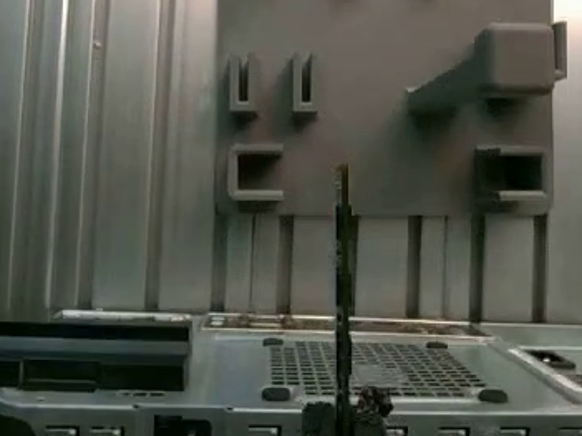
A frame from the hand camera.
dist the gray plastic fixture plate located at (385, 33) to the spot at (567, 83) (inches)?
5in.
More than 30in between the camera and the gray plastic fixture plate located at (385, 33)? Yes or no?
No.
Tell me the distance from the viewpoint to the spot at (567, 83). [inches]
16in.
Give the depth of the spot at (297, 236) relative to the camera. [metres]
0.40m.
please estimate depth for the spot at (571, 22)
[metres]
0.40m.
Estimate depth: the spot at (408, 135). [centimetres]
40cm.
